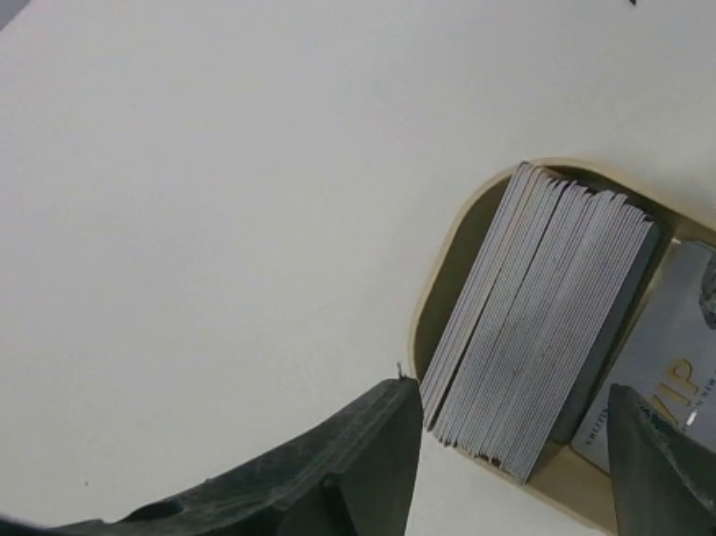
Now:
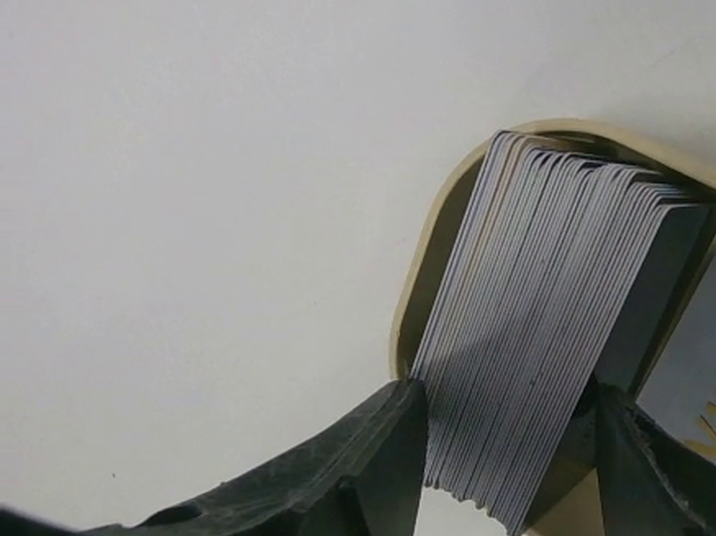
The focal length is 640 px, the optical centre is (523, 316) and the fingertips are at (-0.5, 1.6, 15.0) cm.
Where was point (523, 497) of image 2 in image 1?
[529, 456]
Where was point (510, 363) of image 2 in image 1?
[520, 347]
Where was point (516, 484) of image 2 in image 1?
[523, 446]
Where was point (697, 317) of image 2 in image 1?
[654, 313]
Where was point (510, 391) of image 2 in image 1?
[520, 371]
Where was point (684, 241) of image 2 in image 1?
[645, 257]
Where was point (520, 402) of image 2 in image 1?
[527, 381]
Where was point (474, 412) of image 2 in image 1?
[489, 387]
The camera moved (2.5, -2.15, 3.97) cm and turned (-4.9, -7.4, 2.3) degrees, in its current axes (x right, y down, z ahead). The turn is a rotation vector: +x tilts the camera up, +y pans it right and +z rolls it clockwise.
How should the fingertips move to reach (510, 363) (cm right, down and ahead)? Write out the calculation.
Match in image 1: (520, 347)
Lens distortion: small
Corrected for the turn = (520, 347) rotated by (4.9, 7.4, -2.3) degrees = (603, 291)
Disparity in x = 603 - 510 = 93 px
Pixels from centre = 603 - 523 = 80 px
Depth = (focal length * move right - pixels from centre * move ahead) / disparity = (640 * 2.5 - 80 * 3.97) / 93 = (1600 - 317.6) / 93 = 1282.4 / 93 = 13.8 cm
Right of the camera = (x - centre x) * depth / focal length = (510 - 523) * 13.8 / 640 = -0.3 cm
Down from the camera = (y - centre y) * depth / focal length = (363 - 316) * 13.8 / 640 = 1.0 cm
Offset = (right, down, depth) - fingertips = (-0.3, 1.0, 13.8) - (-0.5, 1.6, 15.0) = (0.2, -0.6, -1.2) cm
Would closing now pinch that exact spot? maybe
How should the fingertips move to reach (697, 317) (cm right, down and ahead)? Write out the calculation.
Match in image 1: (654, 313)
Lens distortion: small
Corrected for the turn = (654, 313) rotated by (4.9, 7.4, -2.3) degrees = (742, 250)
Disparity in y = 250 - 317 = -67 px
Pixels from centre = 250 - 316 = -66 px
Depth = (focal length * move down - pixels from centre * move ahead) / disparity = (640 * (-2.15) - (-66) * 3.97) / (-67) = (-1376 - (-262.02)) / (-67) = -1113.98 / (-67) = 16.6 cm
Right of the camera = (x - centre x) * depth / focal length = (697 - 523) * 16.6 / 640 = 4.5 cm
Down from the camera = (y - centre y) * depth / focal length = (317 - 316) * 16.6 / 640 = 0.0 cm
Offset = (right, down, depth) - fingertips = (4.5, 0.0, 16.6) - (-0.5, 1.6, 15.0) = (5.0, -1.6, 1.6) cm
Would closing now pinch that exact spot? no
